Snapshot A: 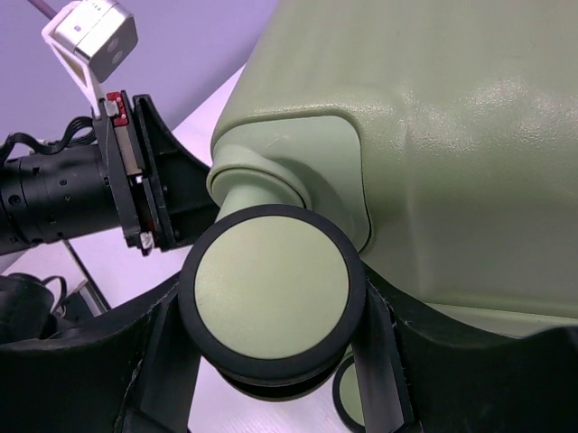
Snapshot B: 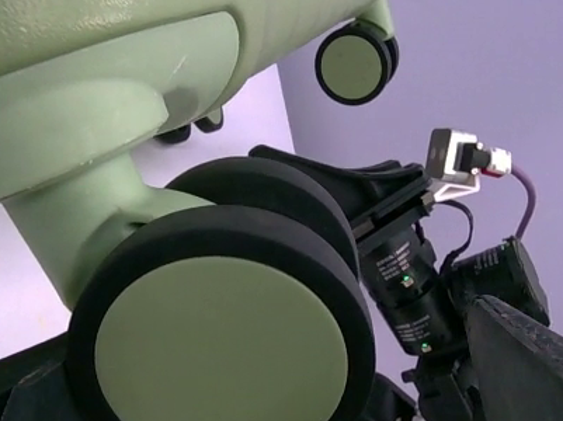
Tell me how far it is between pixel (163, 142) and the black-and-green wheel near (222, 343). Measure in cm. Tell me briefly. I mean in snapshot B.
About 43.1 cm apart.
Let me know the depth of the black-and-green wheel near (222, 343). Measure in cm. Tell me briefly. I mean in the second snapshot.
Close to 10.0 cm.
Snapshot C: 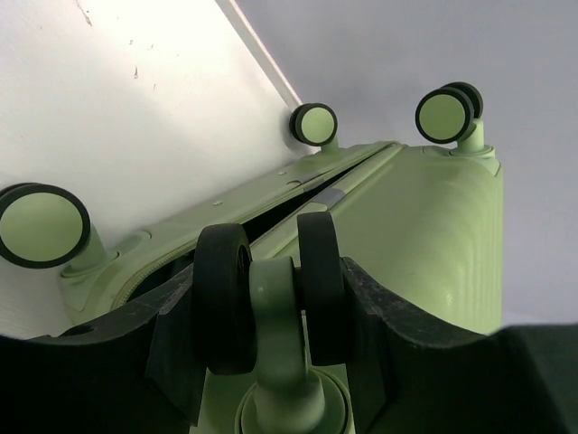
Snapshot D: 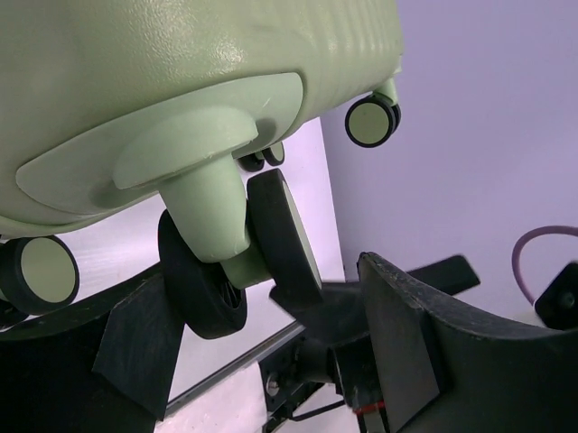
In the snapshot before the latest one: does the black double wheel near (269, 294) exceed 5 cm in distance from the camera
Yes
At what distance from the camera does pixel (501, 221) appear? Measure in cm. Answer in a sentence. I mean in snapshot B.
It's roughly 71.3 cm from the lens.
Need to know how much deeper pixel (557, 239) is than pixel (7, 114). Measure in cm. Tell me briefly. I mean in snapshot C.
Around 34.3 cm, I think.
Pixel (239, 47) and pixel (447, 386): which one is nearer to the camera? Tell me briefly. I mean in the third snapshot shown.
Pixel (447, 386), it seems.
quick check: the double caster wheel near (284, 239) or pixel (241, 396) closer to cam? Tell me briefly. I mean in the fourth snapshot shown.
The double caster wheel near (284, 239), I think.
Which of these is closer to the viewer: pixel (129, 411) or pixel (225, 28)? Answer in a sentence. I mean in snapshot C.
It looks like pixel (129, 411) is nearer.
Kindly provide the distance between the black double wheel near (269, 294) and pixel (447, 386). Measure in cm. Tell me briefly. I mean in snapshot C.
6.8 cm or so.
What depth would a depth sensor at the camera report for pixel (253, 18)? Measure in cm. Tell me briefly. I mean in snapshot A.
71.0 cm.
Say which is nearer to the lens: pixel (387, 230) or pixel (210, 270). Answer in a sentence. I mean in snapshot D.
Pretty sure it's pixel (210, 270).
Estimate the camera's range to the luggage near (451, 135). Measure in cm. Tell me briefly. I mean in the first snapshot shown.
10.9 cm, roughly.
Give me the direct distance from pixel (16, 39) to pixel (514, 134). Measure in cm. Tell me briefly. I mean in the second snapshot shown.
Close to 70.6 cm.
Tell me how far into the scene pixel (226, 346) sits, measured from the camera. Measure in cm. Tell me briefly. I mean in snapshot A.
Somewhere near 9.0 cm.
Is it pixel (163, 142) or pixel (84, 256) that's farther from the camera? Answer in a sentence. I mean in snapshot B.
Pixel (163, 142) is the farther one.
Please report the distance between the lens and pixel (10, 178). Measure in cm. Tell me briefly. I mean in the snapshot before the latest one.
24.7 cm or so.
